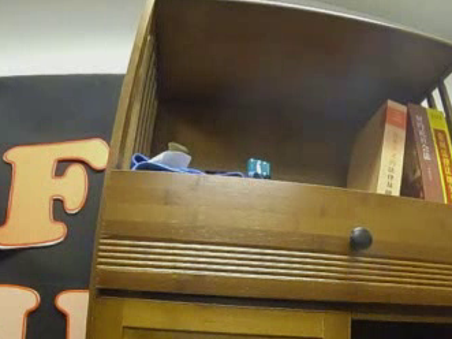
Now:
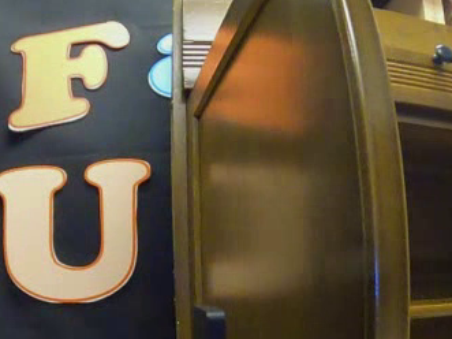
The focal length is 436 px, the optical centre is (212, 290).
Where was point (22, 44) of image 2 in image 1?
[14, 154]
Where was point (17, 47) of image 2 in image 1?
[8, 156]
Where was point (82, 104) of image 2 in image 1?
[60, 228]
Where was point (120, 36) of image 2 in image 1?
[102, 156]
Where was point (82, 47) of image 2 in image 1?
[67, 164]
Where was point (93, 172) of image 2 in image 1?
[63, 299]
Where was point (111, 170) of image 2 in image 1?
[78, 299]
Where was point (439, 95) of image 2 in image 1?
[347, 285]
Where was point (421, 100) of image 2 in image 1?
[325, 295]
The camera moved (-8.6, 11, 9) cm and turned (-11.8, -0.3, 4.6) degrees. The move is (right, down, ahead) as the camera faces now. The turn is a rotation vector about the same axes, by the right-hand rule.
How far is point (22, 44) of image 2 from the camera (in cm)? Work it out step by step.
In image 1: (14, 154)
Lens distortion: too large to triangulate
Depth by eye ≈ 78.6 cm
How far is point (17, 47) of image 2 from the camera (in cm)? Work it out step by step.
In image 1: (8, 156)
Lens distortion: too large to triangulate
Depth by eye ≈ 78.2 cm
